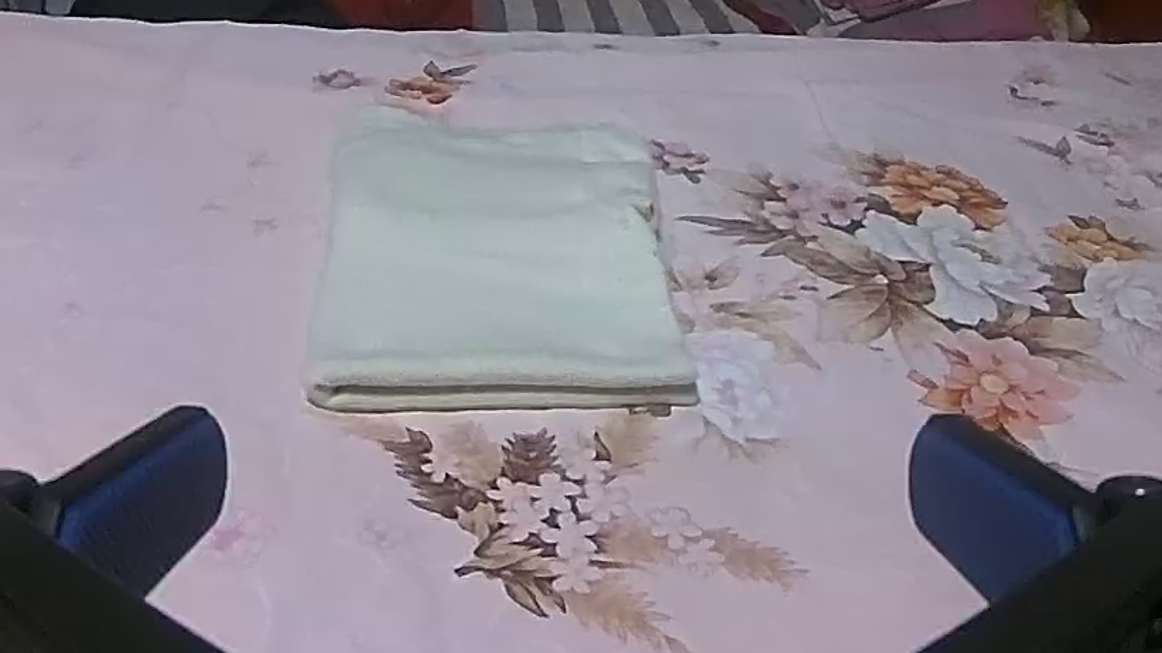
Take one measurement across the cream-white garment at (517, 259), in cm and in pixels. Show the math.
Real size: about 19.8 cm
Opposite edges: (324, 259), (660, 259)
Size in pixels = 660 - 324 = 336 px
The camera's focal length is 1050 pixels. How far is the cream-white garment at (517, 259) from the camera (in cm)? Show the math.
Distance = focal length * real size / size in pixels = 1050 * 19.8 / 336 = 61.9 cm
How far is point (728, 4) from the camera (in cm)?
208.6
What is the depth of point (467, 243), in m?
0.63
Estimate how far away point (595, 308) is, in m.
0.57
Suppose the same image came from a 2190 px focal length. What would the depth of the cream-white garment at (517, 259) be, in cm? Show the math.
Distance = focal length * real size / size in pixels = 2190 * 19.8 / 336 = 129.1 cm
